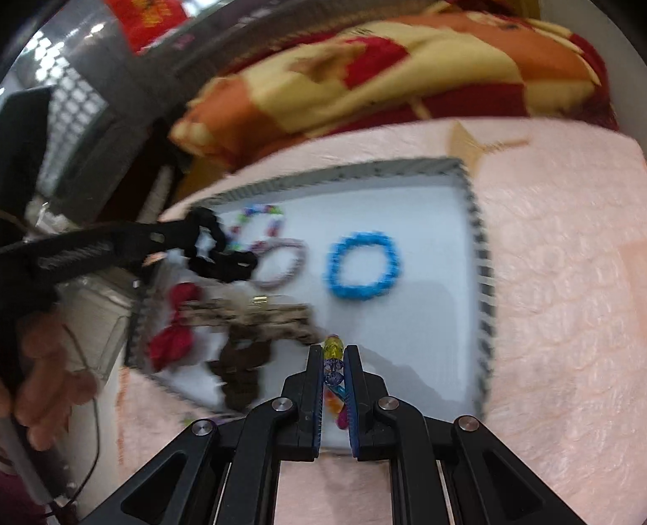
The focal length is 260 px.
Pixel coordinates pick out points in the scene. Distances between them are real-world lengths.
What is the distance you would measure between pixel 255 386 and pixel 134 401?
0.722ft

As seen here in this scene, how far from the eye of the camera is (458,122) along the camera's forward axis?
221 mm

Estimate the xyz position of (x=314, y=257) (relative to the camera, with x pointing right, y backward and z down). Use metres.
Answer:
(-0.008, -0.230, -0.005)

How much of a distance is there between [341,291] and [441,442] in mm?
144

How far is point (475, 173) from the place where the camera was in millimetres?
213

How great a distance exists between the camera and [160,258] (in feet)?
1.079

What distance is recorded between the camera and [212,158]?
314 mm

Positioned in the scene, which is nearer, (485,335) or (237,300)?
(485,335)

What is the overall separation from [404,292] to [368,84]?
22.5 cm

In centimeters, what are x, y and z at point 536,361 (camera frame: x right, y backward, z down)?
(14.8, -12.3, 6.4)

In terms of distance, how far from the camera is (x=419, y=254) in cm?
19.4

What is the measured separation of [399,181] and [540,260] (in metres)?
0.144

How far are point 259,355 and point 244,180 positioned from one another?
0.216 meters

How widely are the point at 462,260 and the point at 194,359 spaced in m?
0.263

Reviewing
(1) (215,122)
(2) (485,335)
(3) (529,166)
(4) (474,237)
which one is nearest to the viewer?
(2) (485,335)

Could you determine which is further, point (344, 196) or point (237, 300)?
point (344, 196)

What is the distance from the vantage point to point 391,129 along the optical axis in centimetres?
24.5

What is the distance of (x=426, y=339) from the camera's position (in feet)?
0.529

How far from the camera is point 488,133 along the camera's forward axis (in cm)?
21.0

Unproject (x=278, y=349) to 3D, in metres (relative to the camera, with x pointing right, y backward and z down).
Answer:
(-0.037, -0.199, 0.070)

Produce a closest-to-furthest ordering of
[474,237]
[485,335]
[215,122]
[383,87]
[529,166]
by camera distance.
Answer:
[485,335] < [474,237] < [529,166] < [383,87] < [215,122]

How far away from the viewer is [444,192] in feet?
0.695

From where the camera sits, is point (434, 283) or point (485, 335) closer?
point (485, 335)
